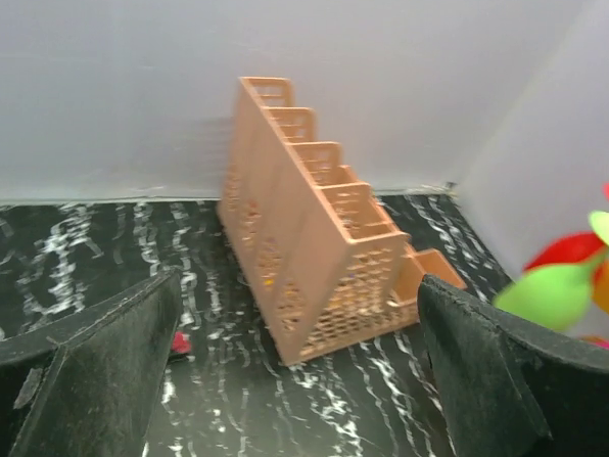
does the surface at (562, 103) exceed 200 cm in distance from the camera no
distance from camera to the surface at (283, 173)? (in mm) 493
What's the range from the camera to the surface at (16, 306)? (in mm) 530
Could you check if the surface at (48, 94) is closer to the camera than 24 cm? no
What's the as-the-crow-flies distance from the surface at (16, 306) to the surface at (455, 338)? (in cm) 60.5
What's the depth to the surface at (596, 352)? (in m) 0.078
